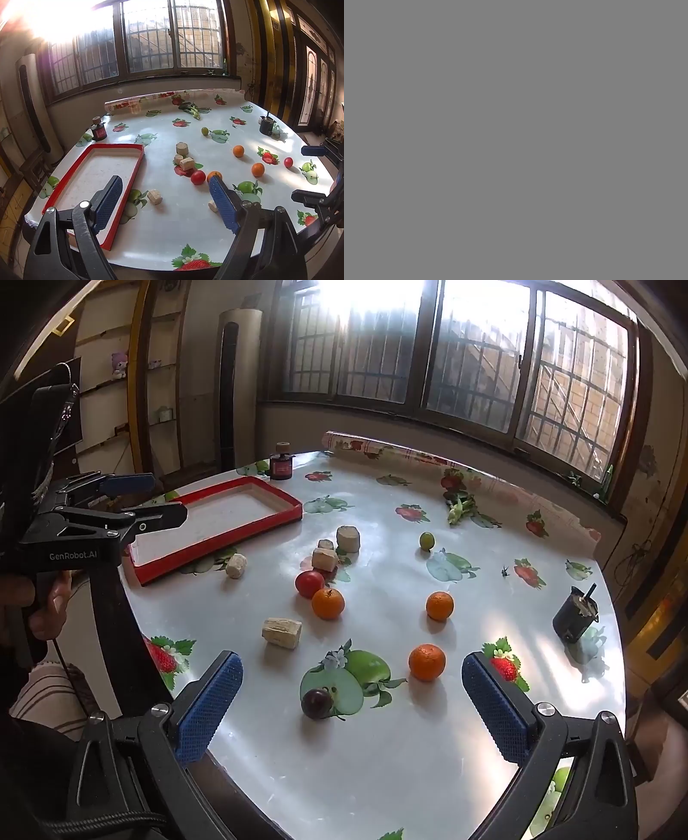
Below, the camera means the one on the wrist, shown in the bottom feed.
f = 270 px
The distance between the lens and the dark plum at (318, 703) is 0.196 m.
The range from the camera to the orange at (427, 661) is 0.232 m.
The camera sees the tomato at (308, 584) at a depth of 0.304 m.
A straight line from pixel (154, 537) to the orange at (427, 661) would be 0.467 m long.
